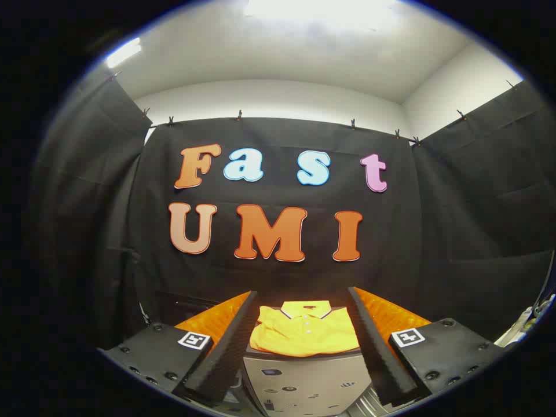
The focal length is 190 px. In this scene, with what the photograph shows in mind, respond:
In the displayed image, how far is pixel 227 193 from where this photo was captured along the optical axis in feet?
3.385

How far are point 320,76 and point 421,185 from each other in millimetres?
1977

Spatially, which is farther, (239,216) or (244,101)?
(244,101)

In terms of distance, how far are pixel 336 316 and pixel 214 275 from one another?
70.9cm

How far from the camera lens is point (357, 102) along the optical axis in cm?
181.3

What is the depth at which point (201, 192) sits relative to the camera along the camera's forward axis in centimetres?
103.6

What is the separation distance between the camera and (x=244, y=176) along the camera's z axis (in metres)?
1.065

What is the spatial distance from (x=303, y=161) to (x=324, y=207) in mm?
345

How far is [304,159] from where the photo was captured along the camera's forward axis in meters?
1.104

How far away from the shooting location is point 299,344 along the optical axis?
1.081 ft

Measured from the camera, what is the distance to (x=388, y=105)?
1833mm

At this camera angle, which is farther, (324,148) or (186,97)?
(186,97)

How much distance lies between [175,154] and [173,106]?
3.957 ft

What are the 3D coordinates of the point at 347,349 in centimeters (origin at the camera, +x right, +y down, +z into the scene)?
(14.5, 37.6, 29.8)

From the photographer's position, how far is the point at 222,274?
0.930m

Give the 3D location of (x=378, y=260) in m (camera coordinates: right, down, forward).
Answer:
(0.557, 0.334, 0.920)

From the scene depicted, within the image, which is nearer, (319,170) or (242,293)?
(242,293)
